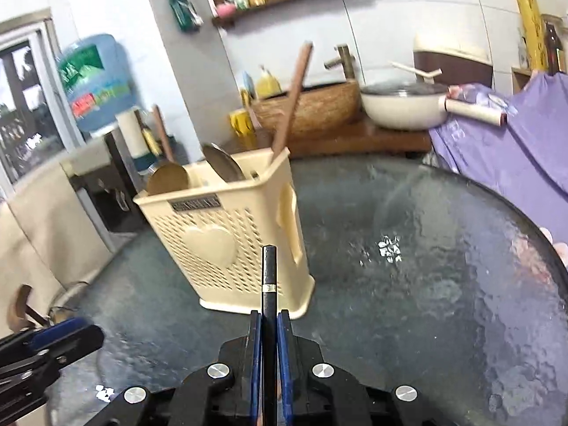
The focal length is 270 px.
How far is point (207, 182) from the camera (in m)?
0.279
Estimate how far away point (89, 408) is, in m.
0.229
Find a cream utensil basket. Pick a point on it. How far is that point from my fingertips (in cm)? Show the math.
Where the fingertips would meet: pixel (269, 322), depth ~ 12.9 cm
Cream utensil basket: pixel (214, 227), depth ~ 22.3 cm
Ahead = object depth - fingertip depth = 22.3 - 12.9 = 9.4 cm
Right of the fingertips ~ -4.5 cm
Down from the fingertips ~ -5.4 cm
Straight-line distance = sqrt(ahead**2 + right**2 + down**2) = sqrt(9.4**2 + (-4.5)**2 + (-5.4)**2) = 11.7 cm
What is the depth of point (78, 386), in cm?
25.7
